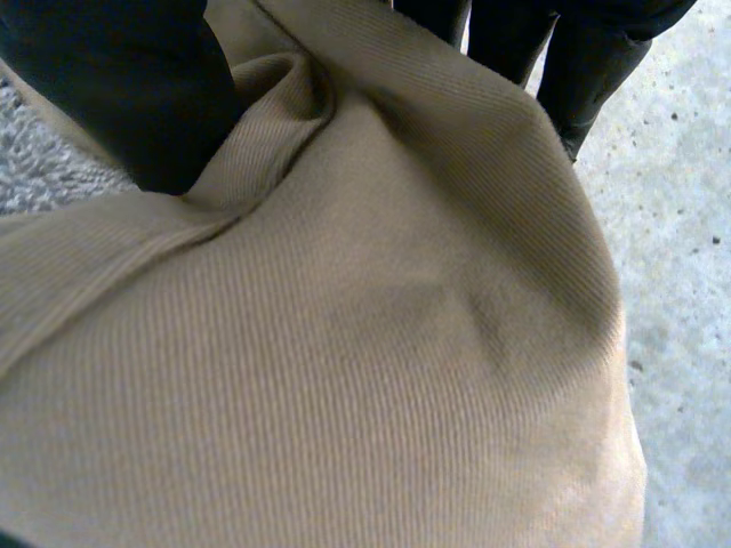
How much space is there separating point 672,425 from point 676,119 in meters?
0.305

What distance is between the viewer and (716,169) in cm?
44.0

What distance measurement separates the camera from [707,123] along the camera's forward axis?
447 millimetres

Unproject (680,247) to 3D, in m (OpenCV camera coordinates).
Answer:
(0.315, -0.023, 0.441)

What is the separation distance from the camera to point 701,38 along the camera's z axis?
0.457 meters

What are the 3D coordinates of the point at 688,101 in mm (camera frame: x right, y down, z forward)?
(333, -173, 454)

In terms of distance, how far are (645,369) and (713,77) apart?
0.303 m

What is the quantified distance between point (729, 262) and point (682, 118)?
0.497ft

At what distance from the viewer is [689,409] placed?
1.387ft

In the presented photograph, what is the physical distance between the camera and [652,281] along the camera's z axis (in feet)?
1.455

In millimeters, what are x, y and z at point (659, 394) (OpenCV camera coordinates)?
(288, 120, 431)

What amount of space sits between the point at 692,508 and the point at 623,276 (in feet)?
0.728

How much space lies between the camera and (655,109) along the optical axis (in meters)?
0.461

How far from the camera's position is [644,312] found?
17.42 inches

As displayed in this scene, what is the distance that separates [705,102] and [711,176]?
3.05 inches

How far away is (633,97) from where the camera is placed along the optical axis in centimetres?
46.8

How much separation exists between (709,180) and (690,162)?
0.99 inches

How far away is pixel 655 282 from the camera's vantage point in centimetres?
44.3
